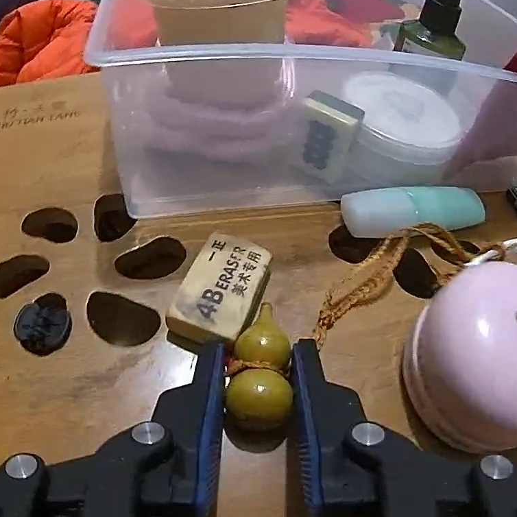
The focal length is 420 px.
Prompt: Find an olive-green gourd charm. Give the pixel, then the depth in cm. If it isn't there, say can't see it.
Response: (259, 398), 11 cm

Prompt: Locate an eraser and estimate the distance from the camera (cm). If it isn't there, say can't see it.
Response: (220, 288), 14 cm

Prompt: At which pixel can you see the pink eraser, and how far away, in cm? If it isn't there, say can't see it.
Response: can't see it

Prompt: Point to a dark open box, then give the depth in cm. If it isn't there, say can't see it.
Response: can't see it

